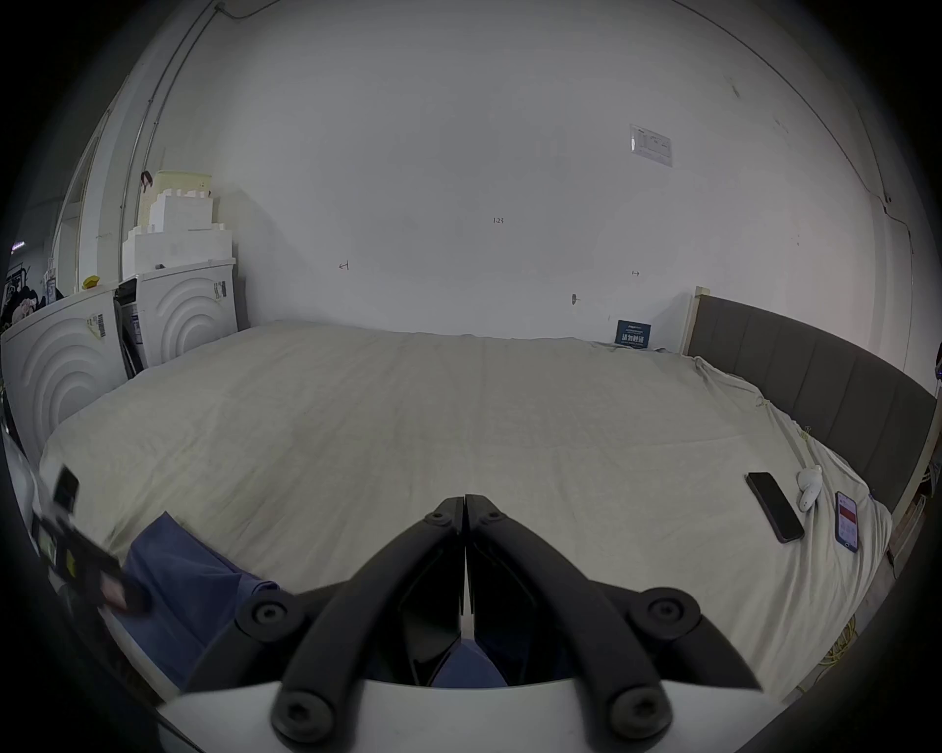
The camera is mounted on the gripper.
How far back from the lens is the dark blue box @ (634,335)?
approx. 1120 millimeters
